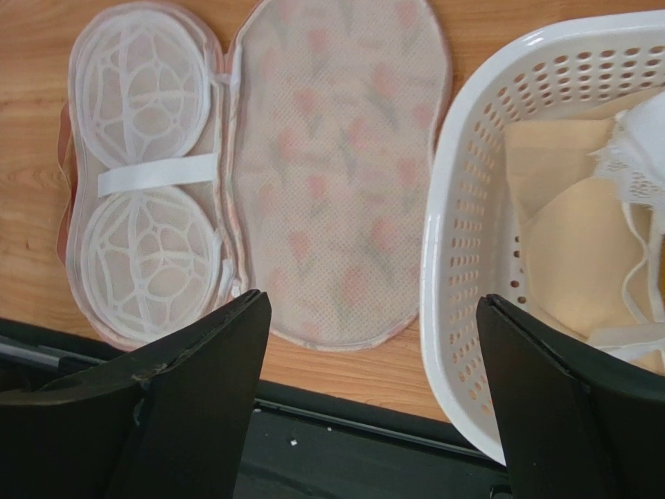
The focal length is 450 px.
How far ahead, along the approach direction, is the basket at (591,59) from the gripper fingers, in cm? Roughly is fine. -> It's 15 cm.
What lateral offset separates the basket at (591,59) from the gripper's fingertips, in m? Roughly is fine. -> 0.12 m right, more or less.
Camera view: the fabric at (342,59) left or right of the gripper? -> Easy: left.
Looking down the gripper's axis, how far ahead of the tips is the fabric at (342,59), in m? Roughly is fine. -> It's 0.27 m.
